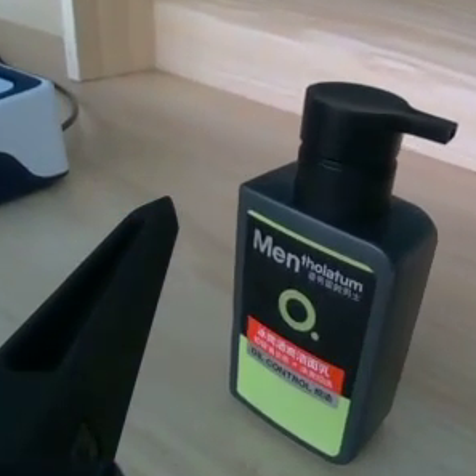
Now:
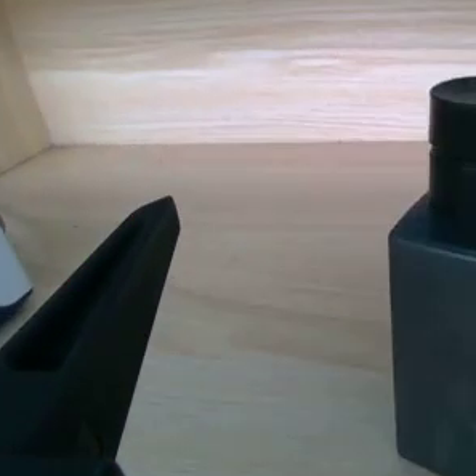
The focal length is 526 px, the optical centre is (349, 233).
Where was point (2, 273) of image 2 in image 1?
[45, 148]
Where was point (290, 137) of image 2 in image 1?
hidden
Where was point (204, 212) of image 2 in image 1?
[240, 162]
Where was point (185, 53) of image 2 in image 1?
[284, 21]
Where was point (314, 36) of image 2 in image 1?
[400, 39]
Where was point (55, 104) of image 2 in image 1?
[167, 34]
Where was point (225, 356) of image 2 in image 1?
[184, 280]
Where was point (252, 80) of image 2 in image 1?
[334, 64]
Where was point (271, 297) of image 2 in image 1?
hidden
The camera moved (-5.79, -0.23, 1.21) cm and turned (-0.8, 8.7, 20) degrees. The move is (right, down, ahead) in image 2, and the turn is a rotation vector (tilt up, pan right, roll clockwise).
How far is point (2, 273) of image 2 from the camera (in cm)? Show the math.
In image 1: (45, 148)
Lens distortion: small
Corrected for the turn = (45, 148) rotated by (0.8, -8.7, -20) degrees = (-86, 267)
Disparity in x = -86 - 2 = -88 px
Pixels from centre = -86 - 349 = -435 px
Depth = (focal length × move right - pixels from centre × move ahead) / disparity = (526 × (-5.79) - (-435) × 1.21) / (-88) = (-3045.54 - (-526.35)) / (-88) = -2519.19 / (-88) = 28.6 cm
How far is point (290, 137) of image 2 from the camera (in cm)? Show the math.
In image 1: hidden, so can't triangulate
Estimated depth ≈ 51.5 cm
